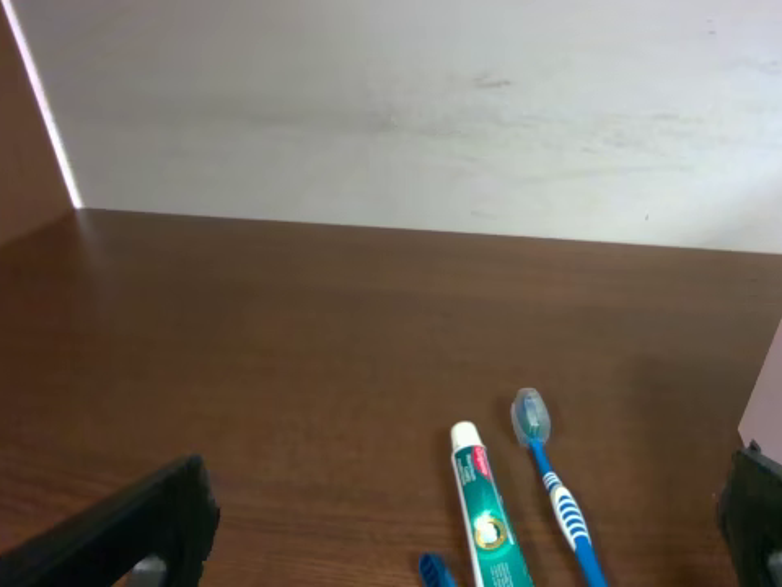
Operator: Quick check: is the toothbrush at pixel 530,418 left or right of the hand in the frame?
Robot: Right
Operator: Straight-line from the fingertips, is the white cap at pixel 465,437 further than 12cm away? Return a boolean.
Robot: True
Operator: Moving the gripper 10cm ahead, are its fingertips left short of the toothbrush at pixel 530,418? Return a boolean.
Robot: True
